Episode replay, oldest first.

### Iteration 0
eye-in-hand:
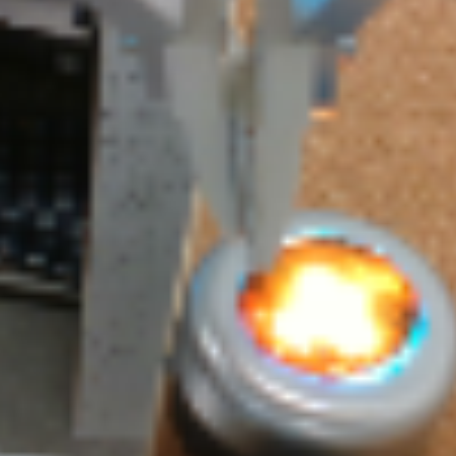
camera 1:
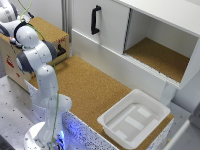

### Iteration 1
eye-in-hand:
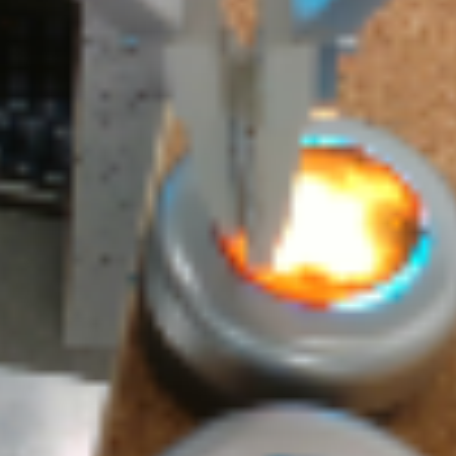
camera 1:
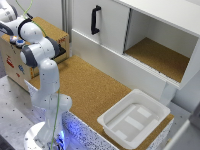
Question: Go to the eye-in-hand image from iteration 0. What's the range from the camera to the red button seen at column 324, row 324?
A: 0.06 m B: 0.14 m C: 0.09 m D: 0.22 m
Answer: D

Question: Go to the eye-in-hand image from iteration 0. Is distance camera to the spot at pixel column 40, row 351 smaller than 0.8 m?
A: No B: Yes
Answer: A

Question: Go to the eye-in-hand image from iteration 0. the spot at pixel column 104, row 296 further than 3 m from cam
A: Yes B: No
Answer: B

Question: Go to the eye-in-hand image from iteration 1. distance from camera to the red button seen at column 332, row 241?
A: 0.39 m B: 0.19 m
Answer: B

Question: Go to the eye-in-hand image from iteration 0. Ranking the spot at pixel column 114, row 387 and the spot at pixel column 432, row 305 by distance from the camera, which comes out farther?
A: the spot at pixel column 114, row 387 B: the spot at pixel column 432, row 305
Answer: A

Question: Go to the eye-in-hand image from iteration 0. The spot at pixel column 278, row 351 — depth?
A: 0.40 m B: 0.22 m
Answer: B

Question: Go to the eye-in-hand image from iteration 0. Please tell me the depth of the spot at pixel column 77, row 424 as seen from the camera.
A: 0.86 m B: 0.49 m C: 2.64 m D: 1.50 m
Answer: D

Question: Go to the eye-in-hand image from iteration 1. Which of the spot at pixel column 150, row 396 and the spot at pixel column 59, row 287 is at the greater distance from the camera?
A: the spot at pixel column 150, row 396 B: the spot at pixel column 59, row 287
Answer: B

